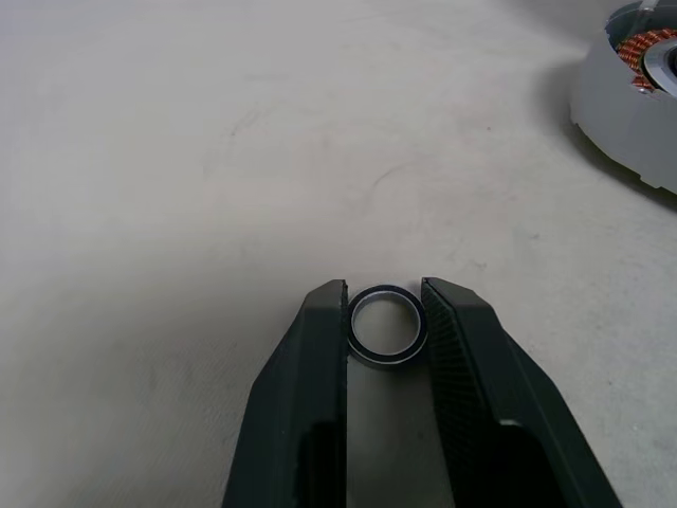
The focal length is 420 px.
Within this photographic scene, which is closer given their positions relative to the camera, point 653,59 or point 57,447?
point 57,447

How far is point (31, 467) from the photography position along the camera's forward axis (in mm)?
78

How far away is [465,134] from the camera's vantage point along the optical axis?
5.55 inches

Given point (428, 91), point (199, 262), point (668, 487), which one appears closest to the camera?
point (668, 487)

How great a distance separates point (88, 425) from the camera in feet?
0.272

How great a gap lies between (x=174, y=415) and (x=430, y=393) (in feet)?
0.175

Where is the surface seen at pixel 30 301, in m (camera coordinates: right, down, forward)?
(-0.074, 0.011, 0.099)

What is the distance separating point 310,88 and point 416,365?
0.111 m

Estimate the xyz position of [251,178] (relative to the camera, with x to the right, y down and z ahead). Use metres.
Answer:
(-0.026, -0.024, 0.126)

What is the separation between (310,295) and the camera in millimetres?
91

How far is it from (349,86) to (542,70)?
80 millimetres

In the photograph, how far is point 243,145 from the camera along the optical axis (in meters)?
0.135

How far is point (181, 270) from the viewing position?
0.106 m

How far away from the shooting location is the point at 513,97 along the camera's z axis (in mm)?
155

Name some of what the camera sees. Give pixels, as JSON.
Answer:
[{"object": "small metal ring", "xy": [387, 326]}]

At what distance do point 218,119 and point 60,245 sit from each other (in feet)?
0.211

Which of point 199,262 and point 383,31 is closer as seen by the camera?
point 199,262

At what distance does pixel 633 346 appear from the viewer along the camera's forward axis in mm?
94
